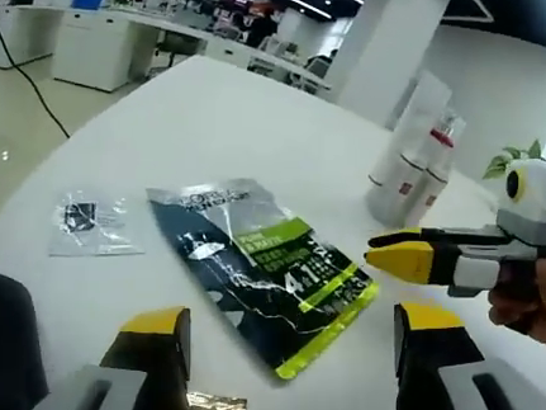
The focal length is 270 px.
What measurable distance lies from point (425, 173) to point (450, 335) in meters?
0.252

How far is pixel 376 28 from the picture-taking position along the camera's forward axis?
212.5 centimetres

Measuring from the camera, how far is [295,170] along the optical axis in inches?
12.73

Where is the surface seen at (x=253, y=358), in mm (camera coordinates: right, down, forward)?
(-10, 77, 119)

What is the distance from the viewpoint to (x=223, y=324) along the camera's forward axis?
130 millimetres

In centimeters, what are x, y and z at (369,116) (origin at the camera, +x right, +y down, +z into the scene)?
(104.3, -95.6, 267.4)

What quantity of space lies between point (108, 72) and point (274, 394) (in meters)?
2.603

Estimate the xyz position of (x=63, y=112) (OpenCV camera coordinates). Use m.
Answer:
(-1.546, -0.632, 1.435)

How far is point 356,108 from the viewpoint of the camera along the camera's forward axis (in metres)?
2.616

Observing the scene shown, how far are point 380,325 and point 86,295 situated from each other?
0.183 metres

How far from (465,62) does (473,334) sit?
11.477 feet

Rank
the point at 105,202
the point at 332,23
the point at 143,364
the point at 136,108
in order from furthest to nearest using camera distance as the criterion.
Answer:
the point at 332,23
the point at 136,108
the point at 105,202
the point at 143,364

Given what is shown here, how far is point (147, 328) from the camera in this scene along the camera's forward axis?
0.087 metres

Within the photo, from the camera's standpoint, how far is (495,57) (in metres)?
1.872

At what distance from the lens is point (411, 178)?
278 mm

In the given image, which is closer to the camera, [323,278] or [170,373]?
[170,373]

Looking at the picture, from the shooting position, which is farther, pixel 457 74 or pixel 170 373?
pixel 457 74

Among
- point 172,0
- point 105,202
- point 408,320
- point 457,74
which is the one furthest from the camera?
point 172,0

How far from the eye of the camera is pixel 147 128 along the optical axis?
0.863 feet

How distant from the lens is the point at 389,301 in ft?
0.625

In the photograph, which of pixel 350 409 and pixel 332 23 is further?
pixel 332 23

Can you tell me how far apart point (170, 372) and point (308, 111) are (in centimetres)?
69.8

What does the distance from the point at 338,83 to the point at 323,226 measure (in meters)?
2.780
